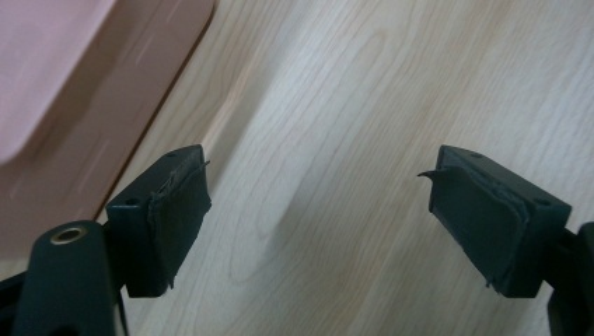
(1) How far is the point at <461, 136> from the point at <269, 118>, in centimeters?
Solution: Roughly 8.0 centimeters.
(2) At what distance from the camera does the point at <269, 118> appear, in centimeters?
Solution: The point at <269, 118> sits about 14.0 centimeters away.
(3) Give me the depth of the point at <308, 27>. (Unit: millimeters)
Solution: 147 millimeters.
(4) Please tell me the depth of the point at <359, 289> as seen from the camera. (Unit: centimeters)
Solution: Roughly 11.2 centimeters from the viewpoint.
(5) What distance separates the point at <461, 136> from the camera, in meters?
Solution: Close to 0.117 meters.
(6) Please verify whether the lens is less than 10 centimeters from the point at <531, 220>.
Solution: Yes.
